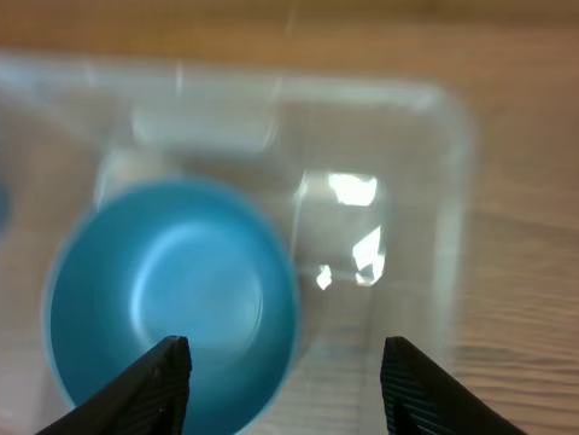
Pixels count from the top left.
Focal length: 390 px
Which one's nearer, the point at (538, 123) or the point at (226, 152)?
The point at (226, 152), it seems.
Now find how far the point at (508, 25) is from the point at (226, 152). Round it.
They're about 25 cm apart.
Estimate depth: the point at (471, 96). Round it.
31 cm.
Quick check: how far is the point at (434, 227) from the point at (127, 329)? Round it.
That's roughly 24 cm.
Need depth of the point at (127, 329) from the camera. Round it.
Approximately 28 cm.
